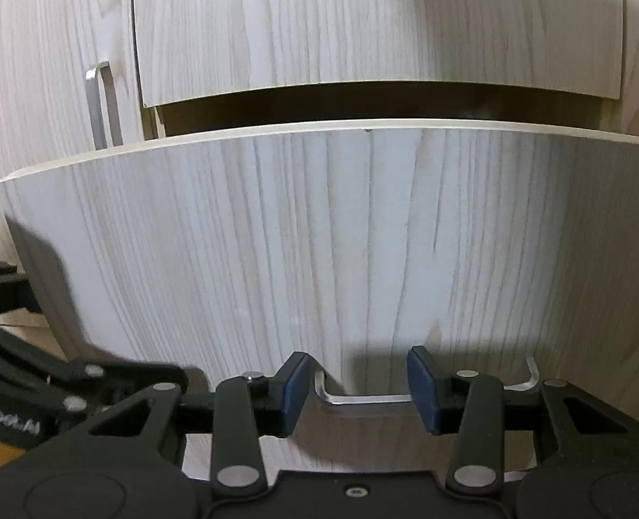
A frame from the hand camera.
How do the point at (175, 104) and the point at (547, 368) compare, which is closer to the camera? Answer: the point at (547, 368)
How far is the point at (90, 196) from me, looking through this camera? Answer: 0.12 m
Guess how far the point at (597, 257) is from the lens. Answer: 0.11 m
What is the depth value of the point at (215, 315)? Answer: 0.14 m
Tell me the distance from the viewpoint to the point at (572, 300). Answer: 0.12 m
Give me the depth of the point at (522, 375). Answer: 0.14 m
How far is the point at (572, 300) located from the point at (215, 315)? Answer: 0.13 m
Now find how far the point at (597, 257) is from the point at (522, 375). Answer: 0.06 m
